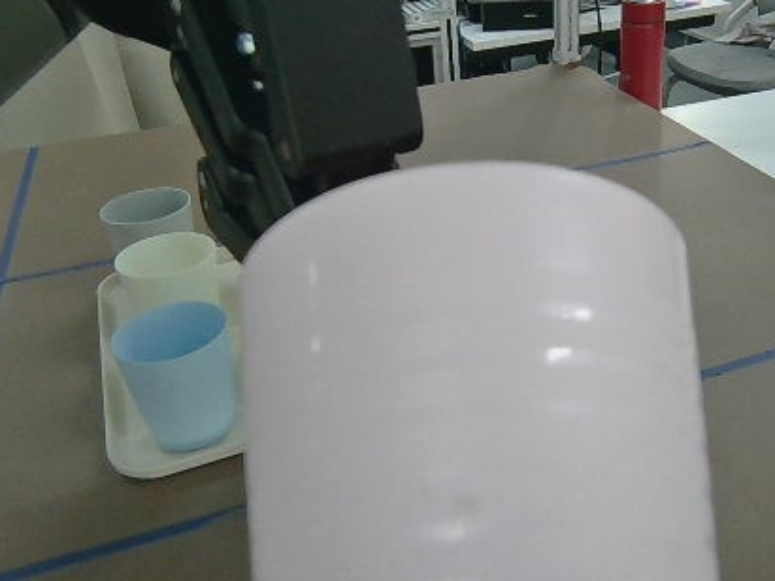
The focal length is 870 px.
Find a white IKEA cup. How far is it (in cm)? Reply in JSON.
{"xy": [478, 478], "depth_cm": 12.4}
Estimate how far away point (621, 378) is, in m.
0.136
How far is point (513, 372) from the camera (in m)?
0.129
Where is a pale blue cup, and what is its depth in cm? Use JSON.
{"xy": [200, 387], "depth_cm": 57.7}
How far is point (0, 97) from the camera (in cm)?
29.1
